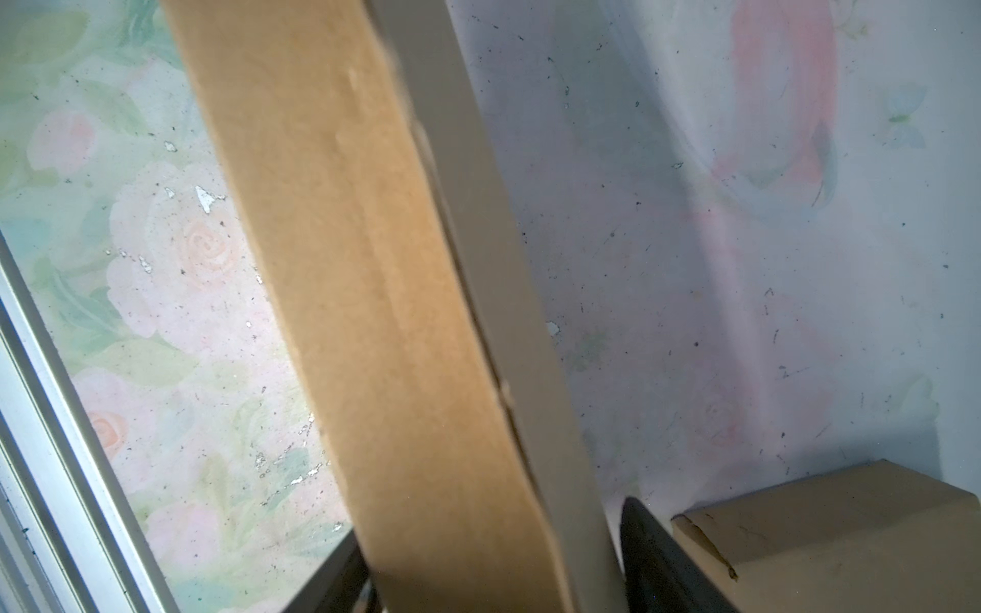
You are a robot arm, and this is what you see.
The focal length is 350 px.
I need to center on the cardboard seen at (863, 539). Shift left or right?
My answer: right.
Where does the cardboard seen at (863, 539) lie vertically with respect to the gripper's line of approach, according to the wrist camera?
11.8 cm down.
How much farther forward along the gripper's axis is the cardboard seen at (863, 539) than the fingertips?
It's 6.8 cm.
